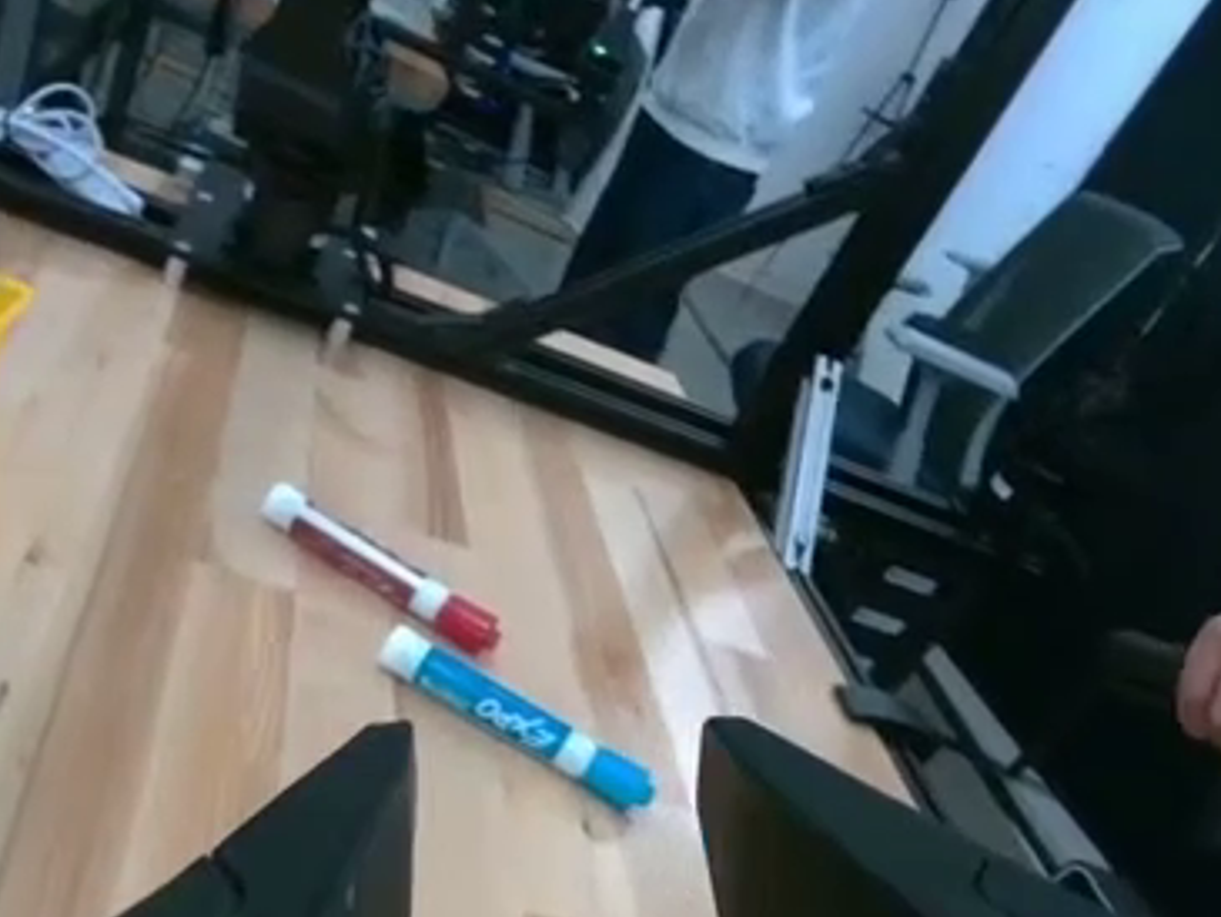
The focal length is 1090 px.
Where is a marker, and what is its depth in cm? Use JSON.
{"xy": [436, 671], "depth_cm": 43.4}
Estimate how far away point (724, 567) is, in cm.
66.6
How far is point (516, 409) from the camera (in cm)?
73.7
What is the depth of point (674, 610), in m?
0.593
